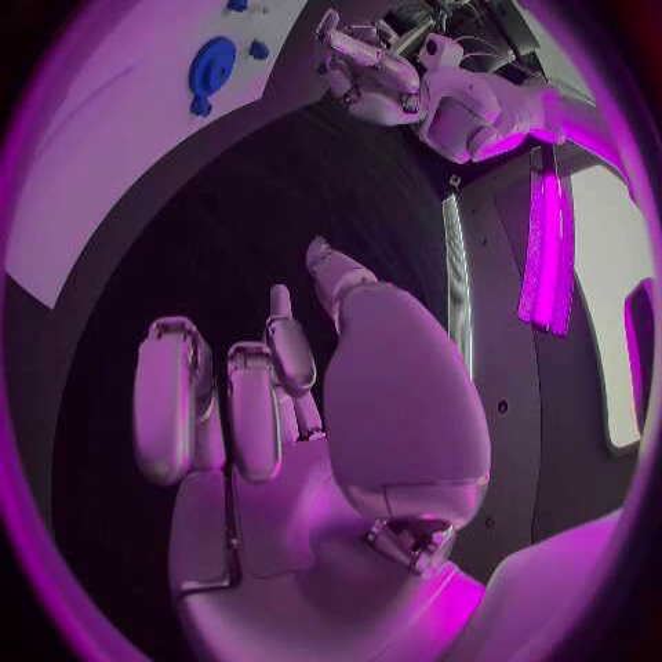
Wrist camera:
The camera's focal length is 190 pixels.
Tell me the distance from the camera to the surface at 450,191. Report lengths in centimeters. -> 209.5 centimeters
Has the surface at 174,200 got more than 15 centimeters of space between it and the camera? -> yes
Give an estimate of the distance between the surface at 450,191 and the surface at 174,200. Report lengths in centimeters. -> 318.1 centimeters
